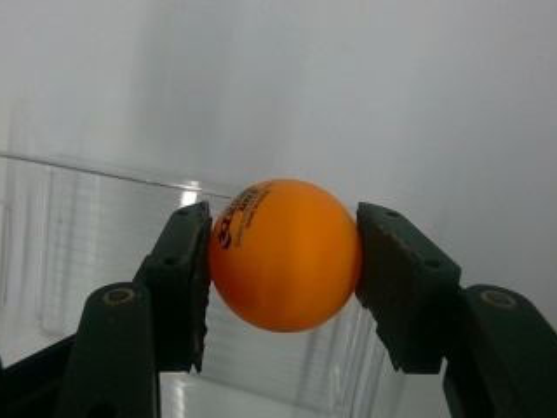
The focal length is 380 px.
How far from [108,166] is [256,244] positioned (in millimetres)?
242

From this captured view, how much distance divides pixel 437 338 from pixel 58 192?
300mm

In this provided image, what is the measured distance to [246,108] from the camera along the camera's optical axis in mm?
260

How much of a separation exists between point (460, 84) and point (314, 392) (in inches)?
9.18

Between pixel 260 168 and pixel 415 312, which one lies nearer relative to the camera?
pixel 415 312

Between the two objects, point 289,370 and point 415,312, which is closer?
point 415,312

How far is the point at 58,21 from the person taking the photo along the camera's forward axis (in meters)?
0.270

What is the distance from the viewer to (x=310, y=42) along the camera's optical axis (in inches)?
9.76

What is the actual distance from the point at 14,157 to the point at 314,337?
0.274m

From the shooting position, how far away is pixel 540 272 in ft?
0.818

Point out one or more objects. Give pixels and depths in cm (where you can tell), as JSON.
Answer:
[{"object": "clear box", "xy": [4, 262]}, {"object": "ball", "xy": [284, 255], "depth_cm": 7.5}]

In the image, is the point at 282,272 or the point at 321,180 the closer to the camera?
the point at 282,272

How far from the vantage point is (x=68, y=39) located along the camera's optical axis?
0.271 meters

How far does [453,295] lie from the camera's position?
0.070m

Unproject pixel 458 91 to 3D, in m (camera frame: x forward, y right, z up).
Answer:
(0.241, 0.111, 0.073)

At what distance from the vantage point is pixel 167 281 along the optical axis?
6.9 centimetres

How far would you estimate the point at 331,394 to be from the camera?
0.920ft

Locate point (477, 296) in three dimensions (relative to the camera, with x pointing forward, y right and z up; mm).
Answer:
(69, 35, -16)
